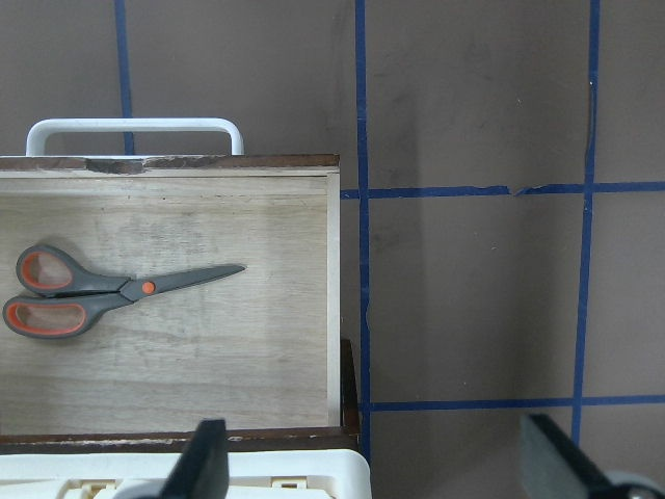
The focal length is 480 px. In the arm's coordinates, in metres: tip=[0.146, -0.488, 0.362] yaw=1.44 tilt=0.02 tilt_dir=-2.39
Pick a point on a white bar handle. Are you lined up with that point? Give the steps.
White bar handle: at (45, 129)
Where the gripper would land: (351, 275)
Gap right in the image ~ -0.236 m
Gap up in the image ~ 0.138 m
Image right, in the arm's axes = (cos(yaw), sin(yaw)) = (cos(1.44), sin(1.44)) = (0.130, 0.991)
Image up, in the arm's axes = (-sin(yaw), cos(yaw)) = (-0.991, 0.130)
Move = gap right * image right + gap up * image up = -0.236 * (0.130, 0.991) + 0.138 * (-0.991, 0.130) = (-0.167, -0.216) m
Target = tip + move = (0.146, -0.488) + (-0.167, -0.216) = (-0.021, -0.704) m
Length of the move = sqrt((-0.167)**2 + (-0.216)**2) = 0.273 m
Lined up (within 0.02 m)? 0.273 >= 0.02, so no
